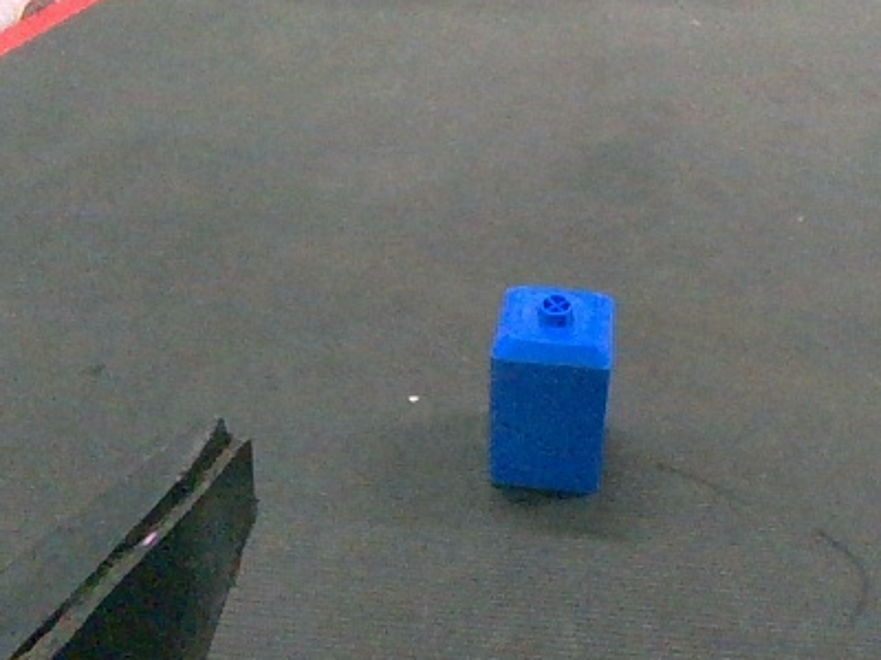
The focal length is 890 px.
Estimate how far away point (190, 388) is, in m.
0.403
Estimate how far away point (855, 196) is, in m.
0.592
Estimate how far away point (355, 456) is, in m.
0.371
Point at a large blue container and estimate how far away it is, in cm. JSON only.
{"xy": [551, 359], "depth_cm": 32.4}
